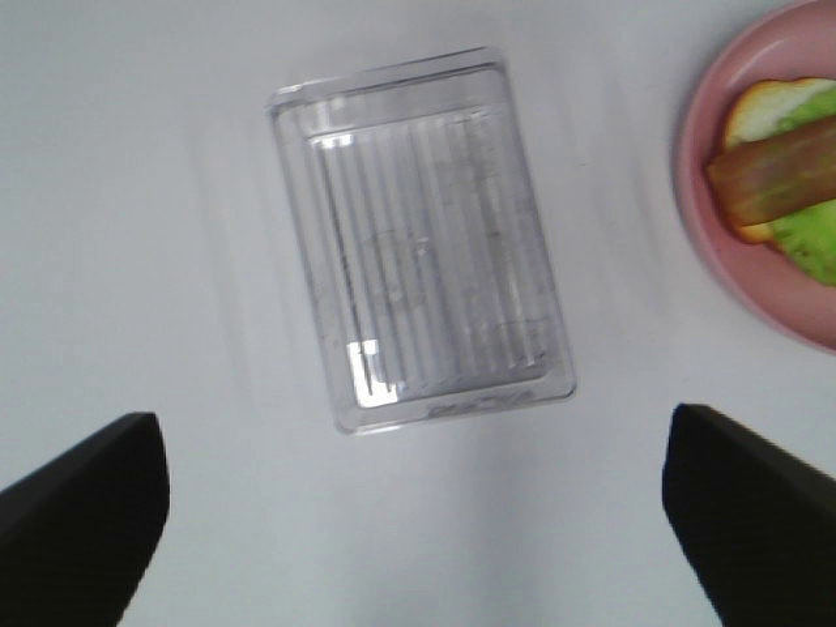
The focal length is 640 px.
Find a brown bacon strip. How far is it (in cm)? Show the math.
Position in the image: (779, 175)
Edges: (769, 139), (792, 211)
Span in pixels = √((792 - 769)² + (211 - 139)²) = 76 px
Physical span ≈ 4.1 cm
Distance from the camera = focal length × physical span / span in pixels = 640 × 4.1 / 76 = 34.5 cm
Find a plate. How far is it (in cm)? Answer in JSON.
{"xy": [788, 46], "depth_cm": 38.0}
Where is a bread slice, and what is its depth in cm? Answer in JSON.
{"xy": [767, 101], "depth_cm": 36.8}
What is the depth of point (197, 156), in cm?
40.4
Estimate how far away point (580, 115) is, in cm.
39.6
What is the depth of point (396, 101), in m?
0.400
